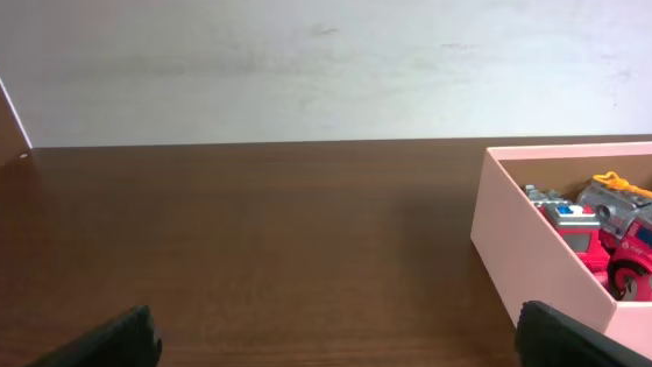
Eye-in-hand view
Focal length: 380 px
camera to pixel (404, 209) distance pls 44.6 centimeters.
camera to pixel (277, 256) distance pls 38.5 centimeters.
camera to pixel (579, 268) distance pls 20.7 centimeters.
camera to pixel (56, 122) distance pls 65.5 centimeters.
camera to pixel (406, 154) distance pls 57.7 centimeters.
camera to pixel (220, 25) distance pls 56.3 centimeters.
